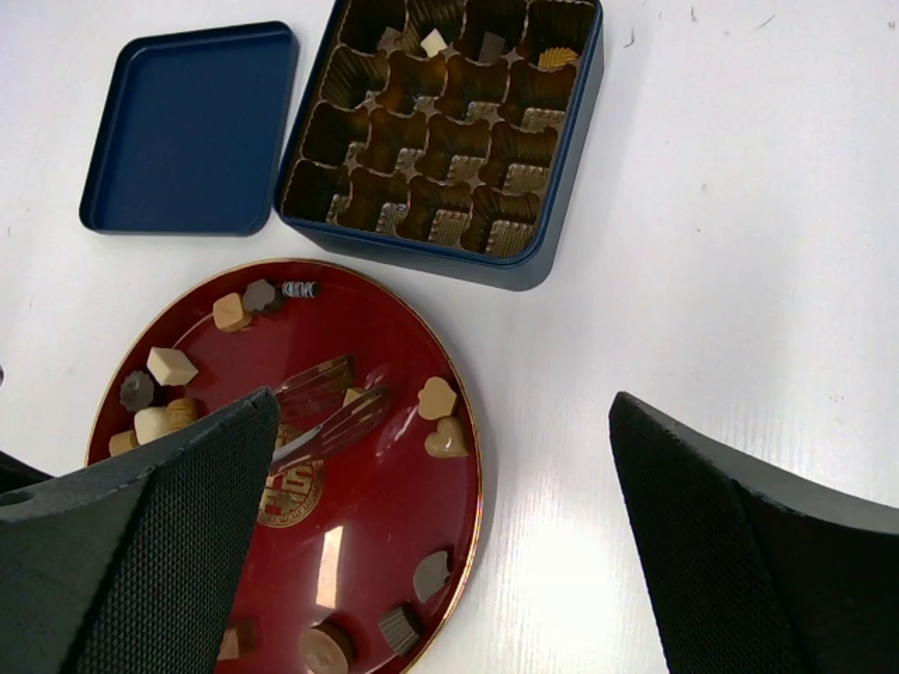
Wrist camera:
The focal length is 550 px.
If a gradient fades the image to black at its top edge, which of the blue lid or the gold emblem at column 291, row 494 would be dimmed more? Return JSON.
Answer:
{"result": "the blue lid"}
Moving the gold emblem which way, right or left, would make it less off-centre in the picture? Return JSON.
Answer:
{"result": "right"}
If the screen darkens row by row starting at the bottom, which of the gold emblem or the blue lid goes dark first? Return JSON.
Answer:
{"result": "the gold emblem"}
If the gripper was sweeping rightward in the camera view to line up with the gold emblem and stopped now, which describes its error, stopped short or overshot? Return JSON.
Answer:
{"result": "overshot"}
